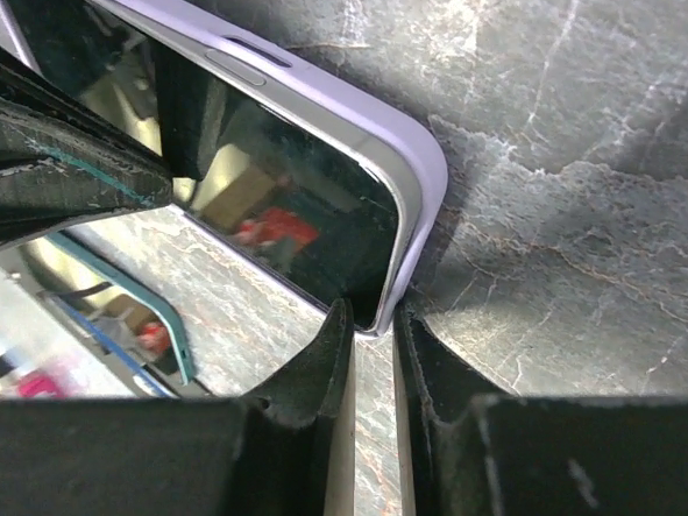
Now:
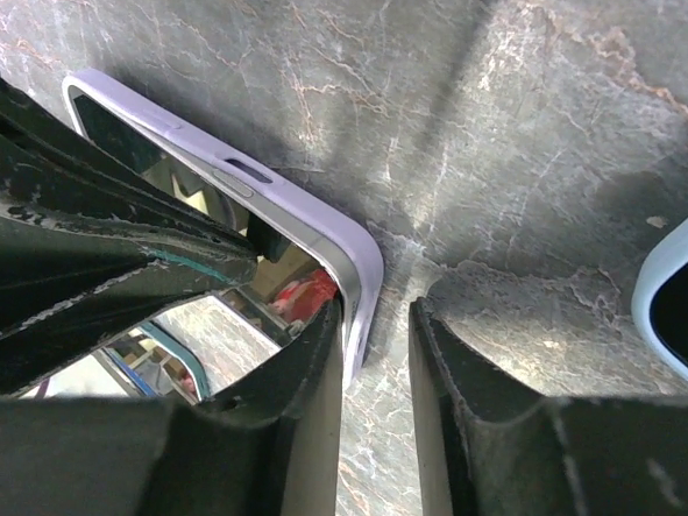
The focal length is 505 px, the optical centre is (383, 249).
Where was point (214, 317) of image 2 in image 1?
[197, 257]
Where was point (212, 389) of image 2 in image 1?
[192, 342]
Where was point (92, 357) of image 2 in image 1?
[44, 310]
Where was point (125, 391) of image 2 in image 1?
[82, 346]
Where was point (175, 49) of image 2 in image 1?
out of view
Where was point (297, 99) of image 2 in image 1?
out of view
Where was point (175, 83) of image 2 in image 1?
out of view
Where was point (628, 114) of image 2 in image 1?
out of view
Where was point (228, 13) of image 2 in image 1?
out of view
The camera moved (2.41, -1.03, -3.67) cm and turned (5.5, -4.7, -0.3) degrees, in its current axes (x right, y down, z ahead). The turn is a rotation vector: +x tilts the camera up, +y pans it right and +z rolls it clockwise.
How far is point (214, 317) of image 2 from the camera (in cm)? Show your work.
In image 1: (197, 257)
Lens distortion: small
With the camera's turn undone = (197, 257) rotated by (-5.5, 4.7, 0.3) degrees = (242, 304)
Parallax in x = 242 − 214 = 28 px
Pixels from centre = 242 − 383 = -141 px
Depth = (focal length × move right − pixels from centre × move ahead) ÷ parallax = (505 × 2.41 − (-141) × (-3.67)) ÷ 28 = (1217.05 − 517.47) ÷ 28 = 699.58 ÷ 28 = 25.0 cm
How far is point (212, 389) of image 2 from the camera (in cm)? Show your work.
In image 1: (192, 342)
Lens distortion: small
With the camera's turn undone = (192, 342) rotated by (-5.5, 4.7, 0.3) degrees = (234, 389)
Parallax in x = 234 − 212 = 22 px
Pixels from centre = 234 − 383 = -149 px
Depth = (focal length × move right − pixels from centre × move ahead) ÷ parallax = (505 × 2.41 − (-149) × (-3.67)) ÷ 22 = (1217.05 − 546.83) ÷ 22 = 670.22 ÷ 22 = 30.5 cm
